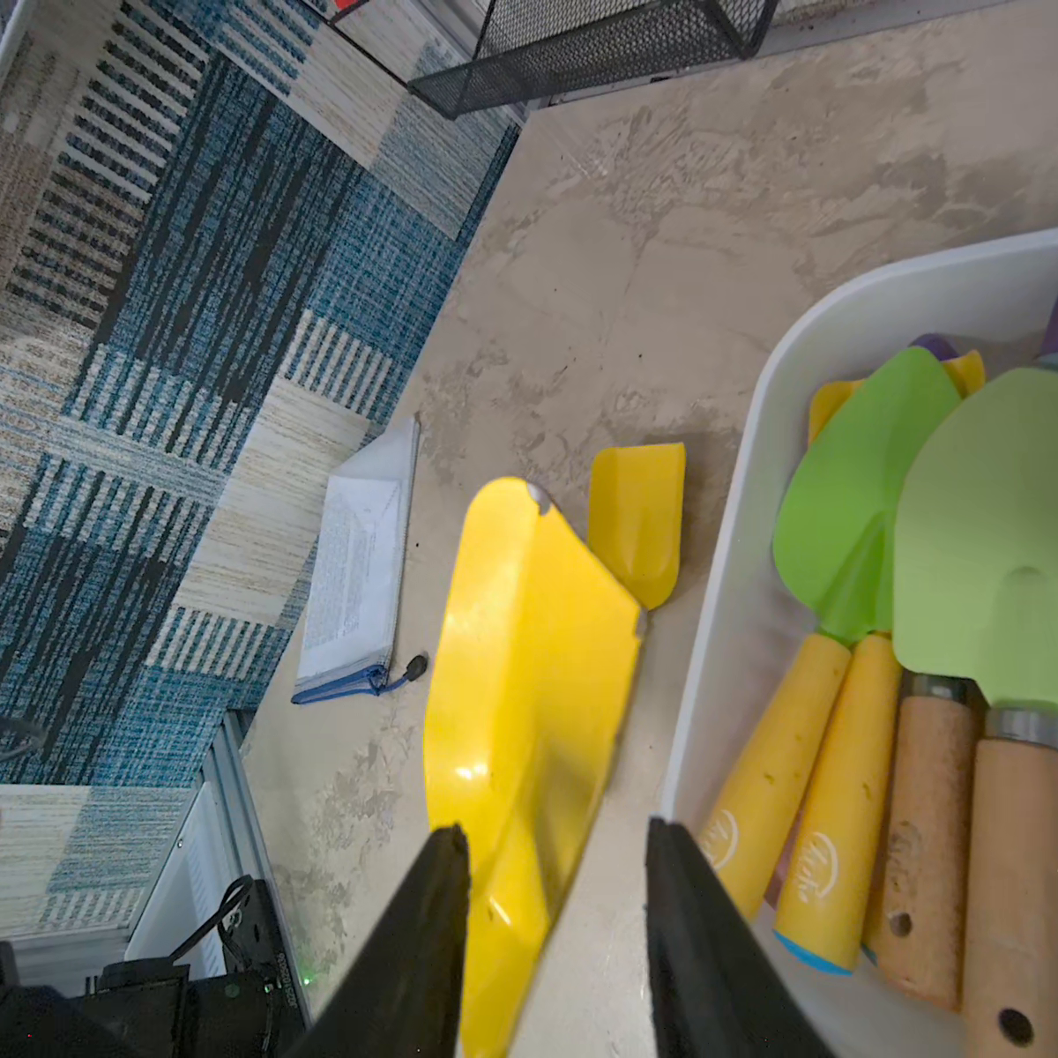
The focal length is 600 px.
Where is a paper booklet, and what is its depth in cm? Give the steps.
Pixel: (365, 512)
Opposite edges: (339, 695), (382, 433)
Size in pixels = sqrt((382 - 339)^2 + (695 - 433)^2) = 266 px
Physical size: about 24.1 cm
Distance from the camera = focal length * physical size / size in pixels = 600 * 24.1 / 266 = 54.4 cm
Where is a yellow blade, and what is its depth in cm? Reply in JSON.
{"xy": [636, 475], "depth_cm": 34.3}
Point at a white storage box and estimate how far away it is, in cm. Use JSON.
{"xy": [977, 292], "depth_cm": 21.2}
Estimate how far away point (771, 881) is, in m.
0.198
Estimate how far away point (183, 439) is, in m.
0.587
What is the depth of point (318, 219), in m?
0.586
